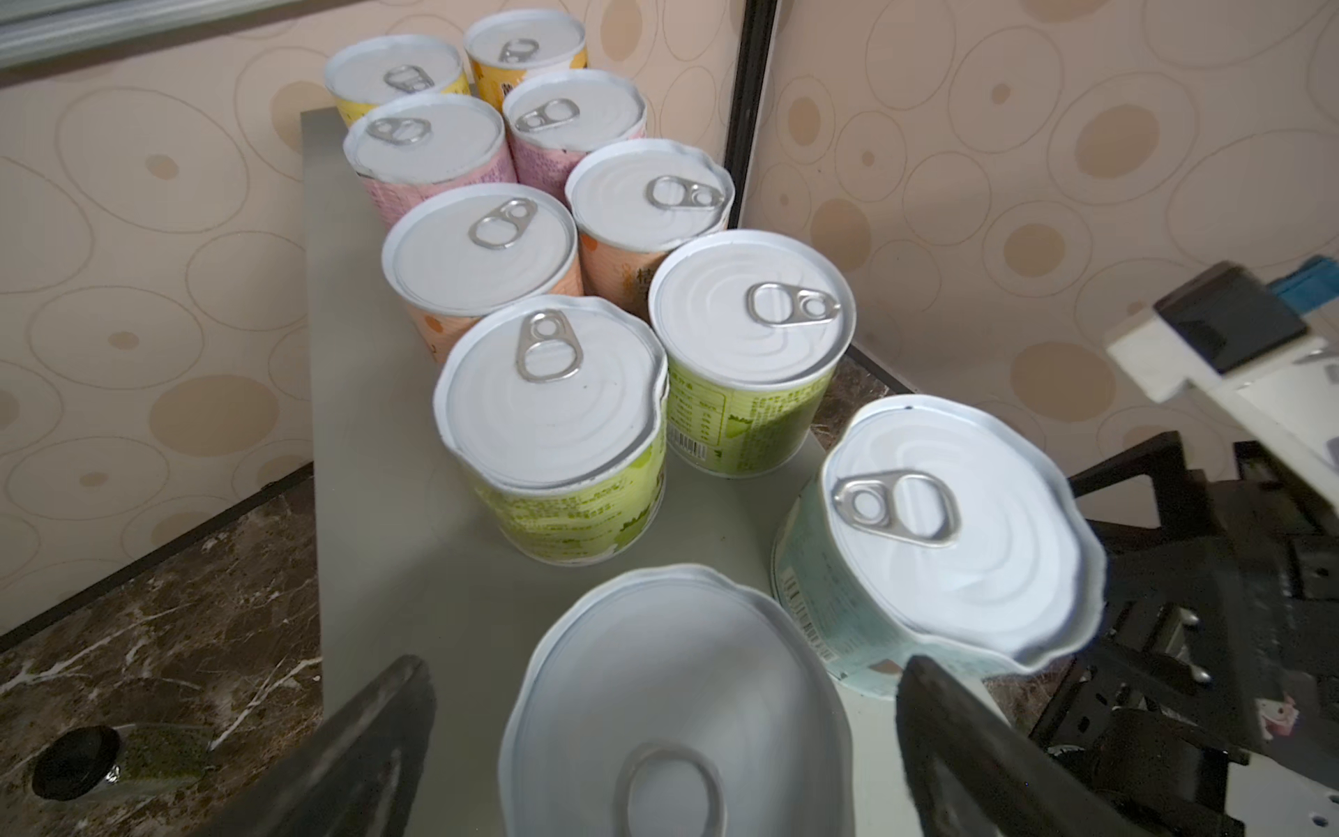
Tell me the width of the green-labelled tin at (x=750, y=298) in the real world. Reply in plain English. 6.4 centimetres
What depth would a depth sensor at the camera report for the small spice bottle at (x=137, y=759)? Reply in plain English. 36.8 centimetres from the camera.
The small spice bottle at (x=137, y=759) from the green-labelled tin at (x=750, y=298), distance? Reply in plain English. I'd say 56.9 centimetres.
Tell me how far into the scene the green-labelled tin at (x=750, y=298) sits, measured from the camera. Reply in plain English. 17.4 centimetres, roughly.
